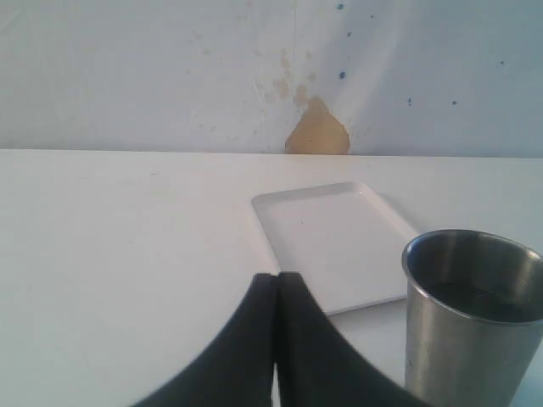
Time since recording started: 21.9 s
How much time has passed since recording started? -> 21.9 s
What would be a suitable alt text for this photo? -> A dark gripper above a pale table with a white tray and a shiny metal cup, in front of a marked wall.
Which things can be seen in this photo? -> White tray, metal cup, pale table, dark gripper, stained wall
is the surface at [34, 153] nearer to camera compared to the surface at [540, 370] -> No.
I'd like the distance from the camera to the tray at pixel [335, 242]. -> 51.2 cm.
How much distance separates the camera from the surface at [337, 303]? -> 41.7 cm.
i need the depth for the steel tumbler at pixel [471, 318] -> 21.6 cm.
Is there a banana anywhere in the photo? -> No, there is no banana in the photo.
